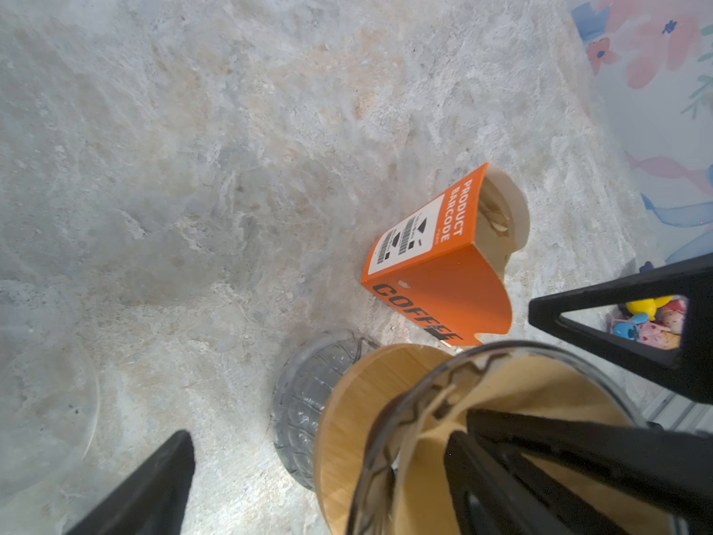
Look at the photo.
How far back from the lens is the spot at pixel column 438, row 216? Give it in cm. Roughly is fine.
20 cm, roughly.
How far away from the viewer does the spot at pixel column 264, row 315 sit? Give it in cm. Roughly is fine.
Around 23 cm.
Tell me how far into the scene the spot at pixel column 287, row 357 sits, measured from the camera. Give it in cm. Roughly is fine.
23 cm.
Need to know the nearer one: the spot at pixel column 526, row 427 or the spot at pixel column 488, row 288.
The spot at pixel column 526, row 427 is closest.
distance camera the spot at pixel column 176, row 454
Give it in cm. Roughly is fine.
Maybe 8 cm.
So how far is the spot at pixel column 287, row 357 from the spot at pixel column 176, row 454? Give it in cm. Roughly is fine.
About 16 cm apart.
